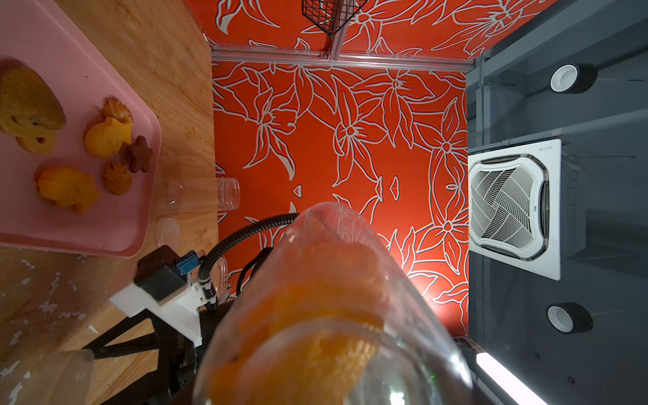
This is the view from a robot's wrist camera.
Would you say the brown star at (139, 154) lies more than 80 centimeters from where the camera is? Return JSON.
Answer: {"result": false}
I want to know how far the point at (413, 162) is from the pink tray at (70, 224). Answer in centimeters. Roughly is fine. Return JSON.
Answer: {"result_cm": 88}
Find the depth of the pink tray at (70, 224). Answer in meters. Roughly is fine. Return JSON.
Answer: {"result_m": 0.24}
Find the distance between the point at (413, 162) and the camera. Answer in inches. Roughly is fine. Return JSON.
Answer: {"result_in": 34}
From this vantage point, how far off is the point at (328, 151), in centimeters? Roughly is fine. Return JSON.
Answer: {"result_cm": 82}
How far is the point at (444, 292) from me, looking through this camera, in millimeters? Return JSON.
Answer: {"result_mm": 893}
